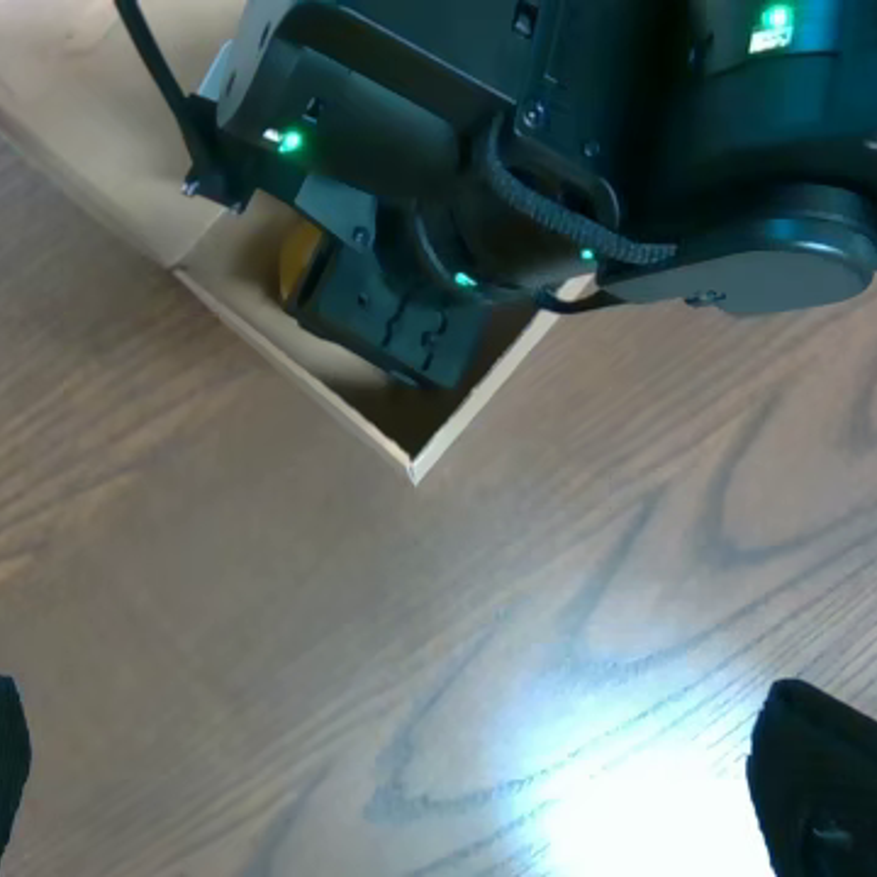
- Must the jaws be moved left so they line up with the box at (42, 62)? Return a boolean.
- true
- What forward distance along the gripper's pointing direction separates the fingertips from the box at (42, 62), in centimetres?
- The box at (42, 62) is 34.3 cm ahead.
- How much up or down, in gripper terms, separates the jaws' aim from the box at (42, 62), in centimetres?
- Looks like 6.9 cm up.
